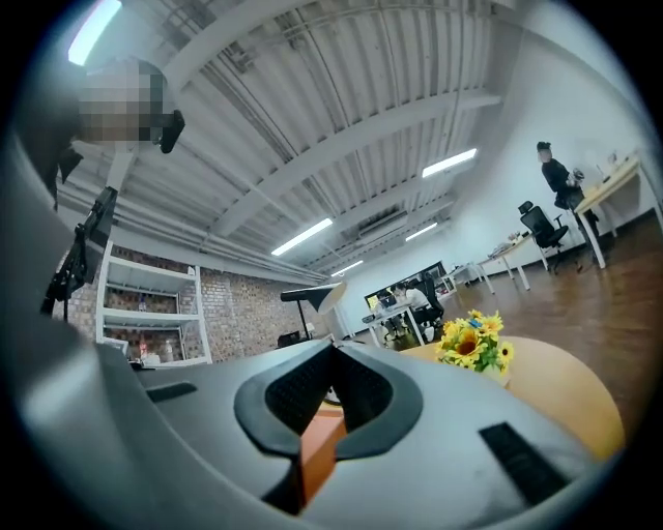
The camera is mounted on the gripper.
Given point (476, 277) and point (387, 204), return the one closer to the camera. Point (387, 204)
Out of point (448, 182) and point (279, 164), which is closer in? Point (279, 164)
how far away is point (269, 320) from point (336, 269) About 2.85 metres
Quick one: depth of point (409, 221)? About 4.16 metres
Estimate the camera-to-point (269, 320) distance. About 2.79 metres
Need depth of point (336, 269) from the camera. About 5.16 metres
